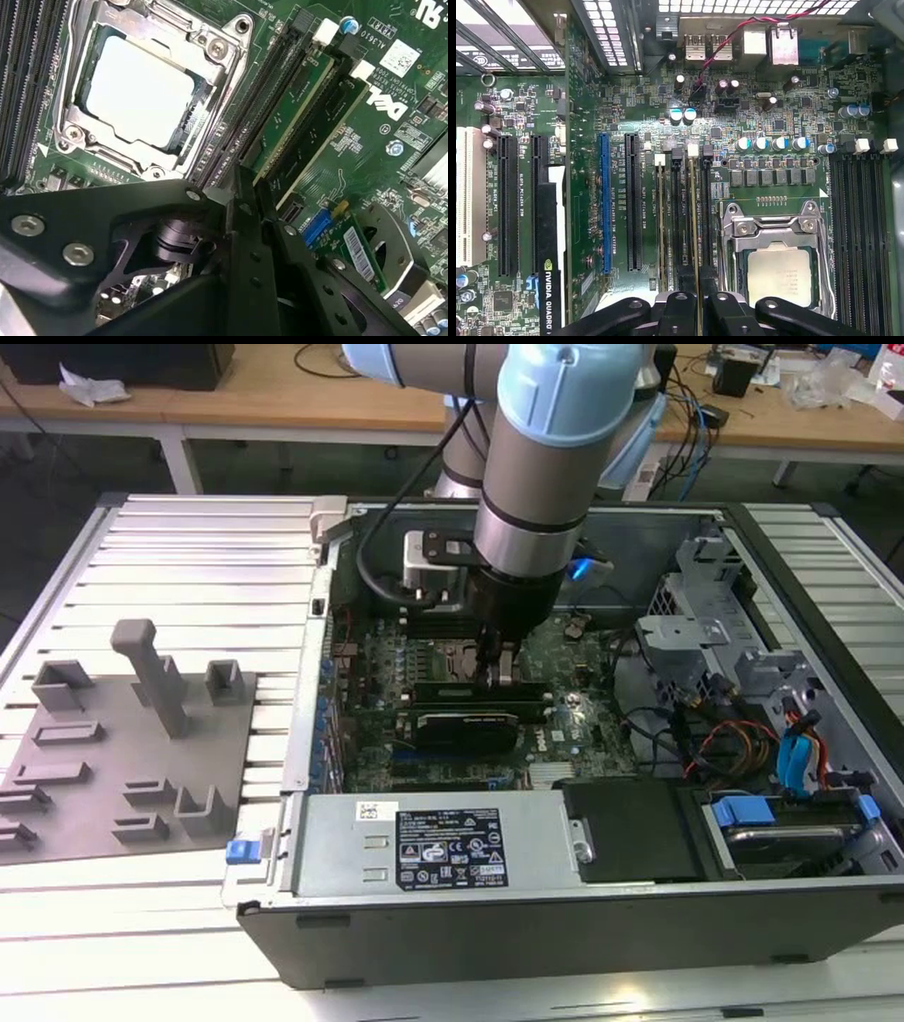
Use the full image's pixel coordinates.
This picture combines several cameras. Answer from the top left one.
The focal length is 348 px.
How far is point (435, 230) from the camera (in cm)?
19.3
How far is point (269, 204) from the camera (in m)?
0.14
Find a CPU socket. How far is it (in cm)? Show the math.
Position in the image: (147, 95)
Opposite edges: (64, 73), (227, 102)
Apparent size = √((227 − 64)² + (102 − 73)²) = 166 px
Physical size ≈ 7.7 cm
Depth = focal length × physical size / apparent size = 348 × 7.7 / 166 = 16.1 cm
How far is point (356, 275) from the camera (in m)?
0.12
